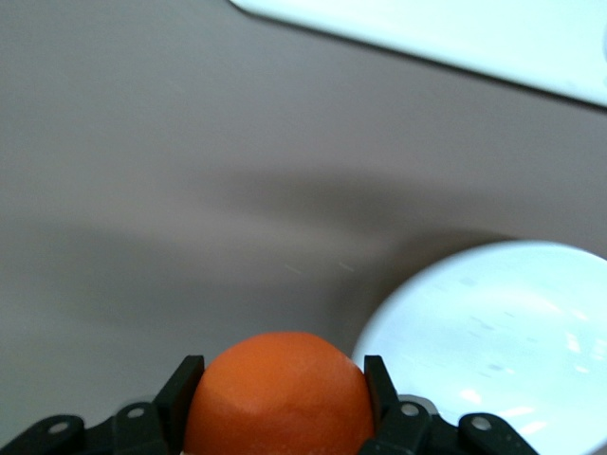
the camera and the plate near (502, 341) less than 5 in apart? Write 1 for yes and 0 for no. 0
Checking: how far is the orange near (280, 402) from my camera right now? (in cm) around 11.9 cm
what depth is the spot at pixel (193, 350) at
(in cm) around 31.4 cm
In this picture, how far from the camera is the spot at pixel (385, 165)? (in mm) around 257 mm
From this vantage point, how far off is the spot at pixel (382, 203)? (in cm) around 26.7 cm
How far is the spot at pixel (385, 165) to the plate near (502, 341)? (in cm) around 16.9 cm
